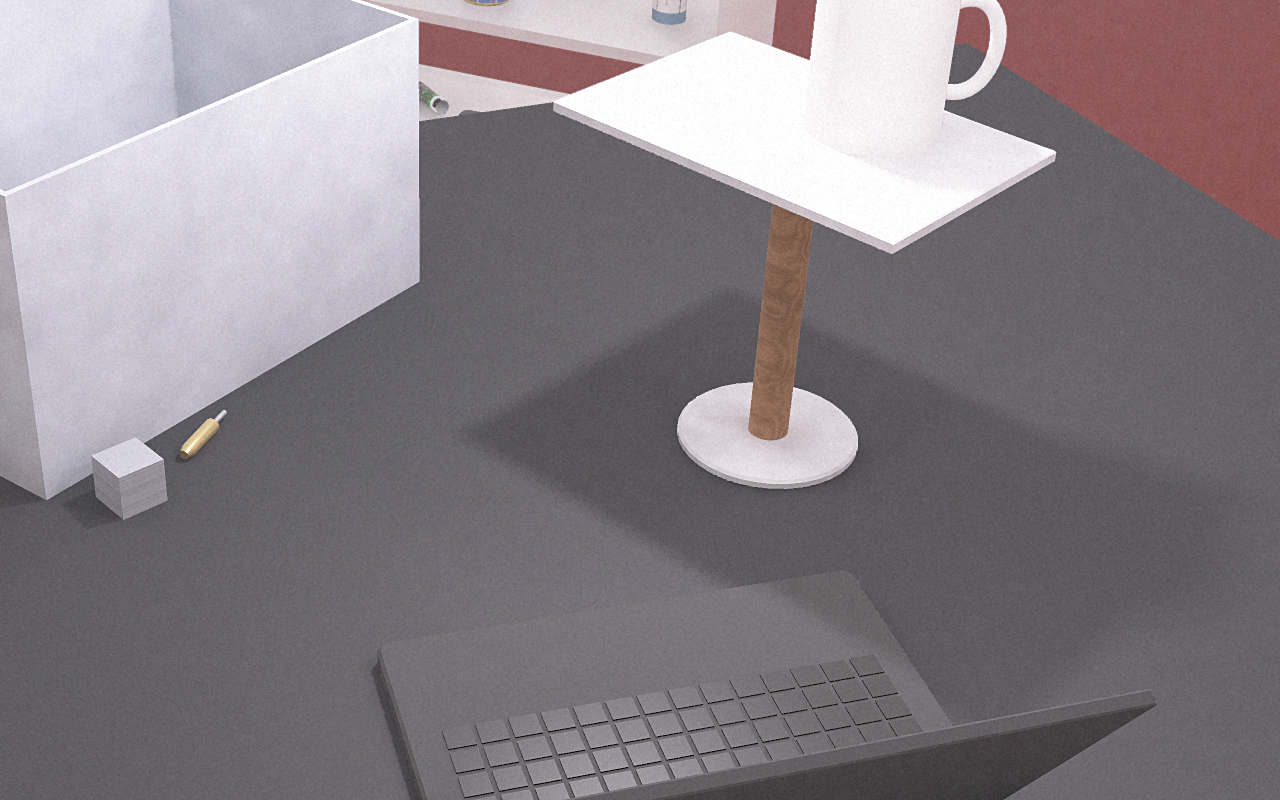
Of the plug at x=201, y=436 and the laptop at x=711, y=707, the one in front from the camera's view is the laptop.
Of the spot at x=990, y=272 and the spot at x=616, y=719, the one in front from the camera's view is the spot at x=616, y=719.
Of the spot at x=193, y=372 and the spot at x=786, y=664, the one in front from the camera's view is the spot at x=786, y=664.
Of the spot at x=590, y=624 and the spot at x=309, y=164, the one in front from the camera's view is the spot at x=590, y=624.
The camera depth at the cube at x=129, y=478 is 1.196 m.
The mug at x=889, y=72 and the spot at x=590, y=624 sit about 0.380 m from each other.
The mug at x=889, y=72 lies at roughly 1.136 m from the camera.
From the laptop at x=711, y=707 to the plug at x=201, y=436 it is 0.424 m.
